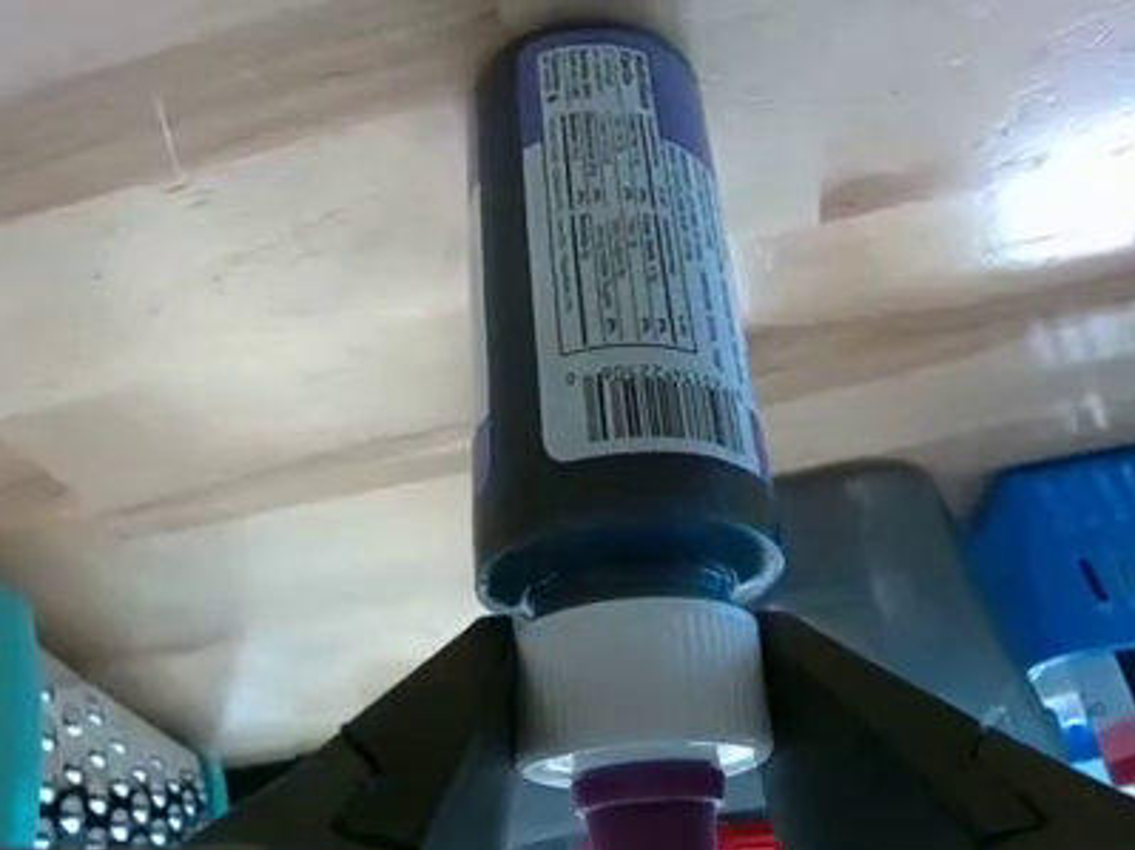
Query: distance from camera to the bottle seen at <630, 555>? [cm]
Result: Depth: 10cm.
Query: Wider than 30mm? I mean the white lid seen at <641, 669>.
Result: no
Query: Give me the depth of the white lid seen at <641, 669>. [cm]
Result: Depth: 9cm.
